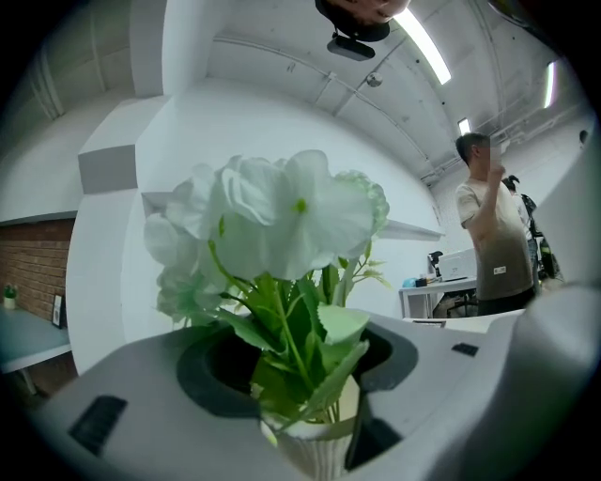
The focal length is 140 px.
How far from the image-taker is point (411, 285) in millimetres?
1255

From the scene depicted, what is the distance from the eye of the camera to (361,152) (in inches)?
59.17

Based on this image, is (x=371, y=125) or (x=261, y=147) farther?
(x=371, y=125)

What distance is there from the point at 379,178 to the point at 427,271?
1.785 m

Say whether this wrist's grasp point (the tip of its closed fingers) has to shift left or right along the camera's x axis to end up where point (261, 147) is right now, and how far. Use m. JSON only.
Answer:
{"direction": "left", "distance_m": 0.257}

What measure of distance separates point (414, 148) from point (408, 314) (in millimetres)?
3054

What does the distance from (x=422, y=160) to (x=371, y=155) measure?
6.920 feet

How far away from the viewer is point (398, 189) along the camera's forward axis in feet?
5.753

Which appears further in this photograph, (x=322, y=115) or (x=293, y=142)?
(x=322, y=115)

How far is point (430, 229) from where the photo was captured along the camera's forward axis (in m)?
2.118

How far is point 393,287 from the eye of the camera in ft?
4.197

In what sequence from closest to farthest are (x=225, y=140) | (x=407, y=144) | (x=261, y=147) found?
1. (x=225, y=140)
2. (x=261, y=147)
3. (x=407, y=144)

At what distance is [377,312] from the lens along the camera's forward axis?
1.077 metres

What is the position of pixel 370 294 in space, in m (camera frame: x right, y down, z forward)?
(0.605, 0.454, 1.087)

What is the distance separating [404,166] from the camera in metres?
2.418

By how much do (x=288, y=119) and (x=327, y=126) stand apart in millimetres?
539

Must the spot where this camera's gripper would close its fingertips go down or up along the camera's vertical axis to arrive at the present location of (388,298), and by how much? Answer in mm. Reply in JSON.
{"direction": "down", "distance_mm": 505}

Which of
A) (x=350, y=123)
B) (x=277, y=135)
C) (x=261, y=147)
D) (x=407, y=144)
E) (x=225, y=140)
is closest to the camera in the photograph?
(x=225, y=140)

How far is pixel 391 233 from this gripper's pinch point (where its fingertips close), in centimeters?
175.6

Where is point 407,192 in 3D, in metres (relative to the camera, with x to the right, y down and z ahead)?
(1.779, -0.809, 1.938)

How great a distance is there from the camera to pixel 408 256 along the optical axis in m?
1.592

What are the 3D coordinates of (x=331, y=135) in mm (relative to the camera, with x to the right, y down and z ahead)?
(340, -1126, 1290)

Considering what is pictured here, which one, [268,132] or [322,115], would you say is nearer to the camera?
[268,132]

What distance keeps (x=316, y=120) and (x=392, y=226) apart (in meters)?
1.496

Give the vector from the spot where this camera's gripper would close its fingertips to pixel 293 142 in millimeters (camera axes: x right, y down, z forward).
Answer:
(-52, -828, 869)

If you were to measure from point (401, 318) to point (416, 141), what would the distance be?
131.63 inches

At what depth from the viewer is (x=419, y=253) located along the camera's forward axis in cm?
182.3
